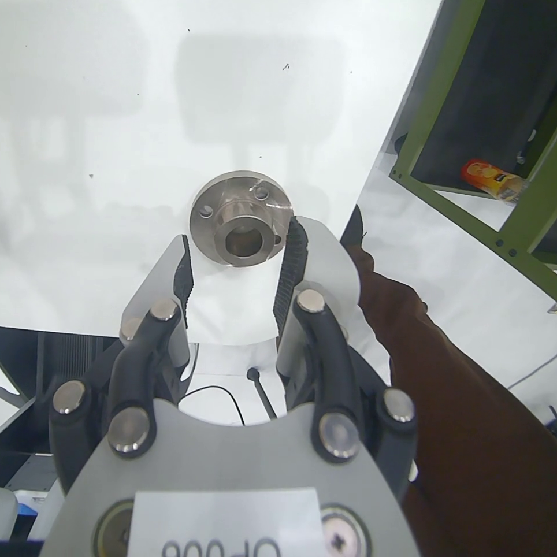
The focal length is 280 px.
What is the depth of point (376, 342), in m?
1.236
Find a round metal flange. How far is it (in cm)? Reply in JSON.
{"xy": [241, 213], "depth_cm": 13.0}
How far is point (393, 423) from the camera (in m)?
0.061
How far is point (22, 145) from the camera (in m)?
0.129
